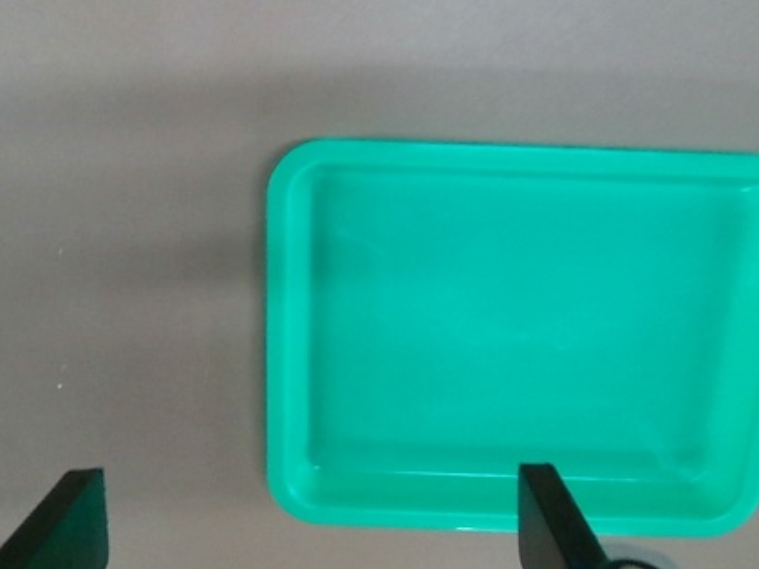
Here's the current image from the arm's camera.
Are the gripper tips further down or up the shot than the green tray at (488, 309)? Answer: down
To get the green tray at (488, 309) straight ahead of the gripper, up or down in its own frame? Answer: down
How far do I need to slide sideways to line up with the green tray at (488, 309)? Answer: right by 9.9 centimeters
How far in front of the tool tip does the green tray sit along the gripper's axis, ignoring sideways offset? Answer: 29.4 centimeters
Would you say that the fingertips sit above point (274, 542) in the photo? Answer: yes
